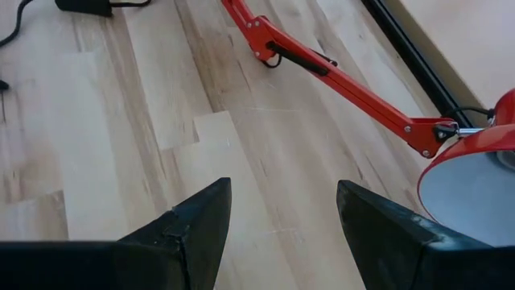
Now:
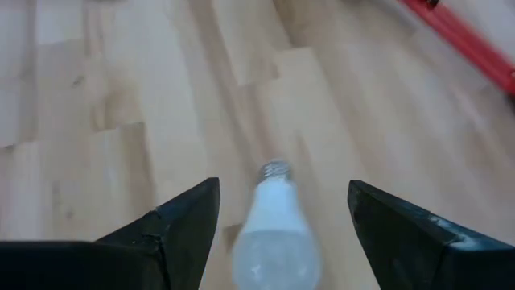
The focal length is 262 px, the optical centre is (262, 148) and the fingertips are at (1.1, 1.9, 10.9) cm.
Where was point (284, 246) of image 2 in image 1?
out of view
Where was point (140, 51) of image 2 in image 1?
[62, 119]
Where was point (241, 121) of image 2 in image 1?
[162, 183]
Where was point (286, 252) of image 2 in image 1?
out of view
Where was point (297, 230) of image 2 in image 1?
out of view
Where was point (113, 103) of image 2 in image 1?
[30, 174]
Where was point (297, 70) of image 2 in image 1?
[216, 133]
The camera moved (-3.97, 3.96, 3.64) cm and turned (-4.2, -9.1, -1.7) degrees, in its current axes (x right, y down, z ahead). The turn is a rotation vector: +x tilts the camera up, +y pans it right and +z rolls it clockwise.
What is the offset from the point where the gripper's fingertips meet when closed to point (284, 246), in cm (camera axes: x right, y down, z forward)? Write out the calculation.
In image 1: out of view, so can't triangulate
Depth ≈ 15.6 cm
Right of the camera = (x − centre x) × depth / focal length = (284 − 262) × 15.6 / 262 = 1.3 cm
Down from the camera = (y − centre y) × depth / focal length = (246 − 148) × 15.6 / 262 = 5.8 cm
From the fingertips = (right, down, depth) − fingertips = (1.3, 5.8, 15.6) − (1.1, 1.9, 10.9) = (0.2, 3.9, 4.7) cm
Would the fingertips close on that exact spot? no
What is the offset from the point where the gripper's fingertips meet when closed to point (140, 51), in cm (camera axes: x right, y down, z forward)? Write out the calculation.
In image 1: (62, 119)
Lens distortion: small
Without the rotation = (62, 119) rotated by (4.2, 9.1, 1.7) degrees = (121, 98)
Parallax in y = 98 − 51 = 47 px
Pixels from centre = 98 − 148 = -50 px
Depth = (focal length × move down − pixels from centre × move ahead) / parallax = (262 × 3.96 − (-50) × 3.64) / 47 = (1037.52 − (-182)) / 47 = 1219.52 / 47 = 25.9 cm
Right of the camera ≈ -12.3 cm
Down from the camera ≈ -9.7 cm
From the fingertips = (right, down, depth) − fingertips = (-12.3, -9.7, 25.9) − (1.1, 1.9, 10.9) = (-13.4, -11.6, 15.0) cm
Would the fingertips close on that exact spot? no
